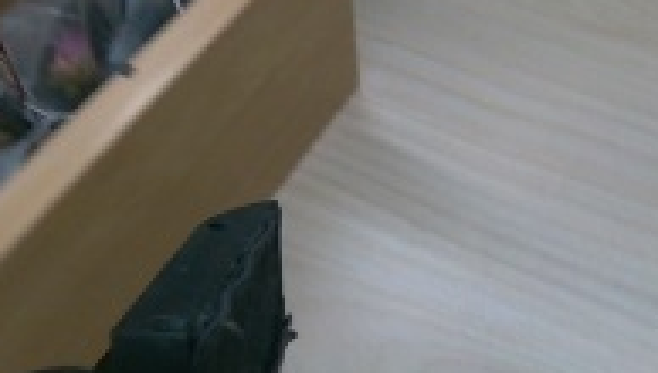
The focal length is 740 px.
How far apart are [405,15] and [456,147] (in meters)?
0.07

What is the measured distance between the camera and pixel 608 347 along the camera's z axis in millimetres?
201

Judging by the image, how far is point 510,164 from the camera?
24.2cm

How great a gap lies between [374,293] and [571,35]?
0.13m

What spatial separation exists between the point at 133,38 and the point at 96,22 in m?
0.01

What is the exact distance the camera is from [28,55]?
0.19 meters

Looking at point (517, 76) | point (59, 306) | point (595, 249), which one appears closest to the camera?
point (59, 306)

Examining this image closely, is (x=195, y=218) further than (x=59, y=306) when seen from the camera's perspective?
Yes

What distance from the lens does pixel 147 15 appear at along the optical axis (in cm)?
21.0

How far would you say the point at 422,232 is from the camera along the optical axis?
0.23 m

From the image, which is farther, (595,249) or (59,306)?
(595,249)

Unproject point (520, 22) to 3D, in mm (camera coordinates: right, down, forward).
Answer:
(75, -65, 283)

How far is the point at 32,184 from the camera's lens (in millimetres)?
159

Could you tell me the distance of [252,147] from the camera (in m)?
0.22

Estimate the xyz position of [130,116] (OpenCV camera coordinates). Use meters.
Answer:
(-0.043, -0.015, 0.169)

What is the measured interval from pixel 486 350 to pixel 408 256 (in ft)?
0.13

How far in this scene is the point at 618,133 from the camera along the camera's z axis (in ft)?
0.81

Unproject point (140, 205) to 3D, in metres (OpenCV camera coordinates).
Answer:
(-0.044, 0.005, 0.183)

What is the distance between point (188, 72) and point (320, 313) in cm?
8.0

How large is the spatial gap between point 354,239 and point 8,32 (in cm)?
10.9

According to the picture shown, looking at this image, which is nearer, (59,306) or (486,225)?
(59,306)

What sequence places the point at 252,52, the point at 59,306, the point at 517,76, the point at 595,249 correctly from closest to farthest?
1. the point at 59,306
2. the point at 252,52
3. the point at 595,249
4. the point at 517,76

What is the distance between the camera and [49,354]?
17.6cm
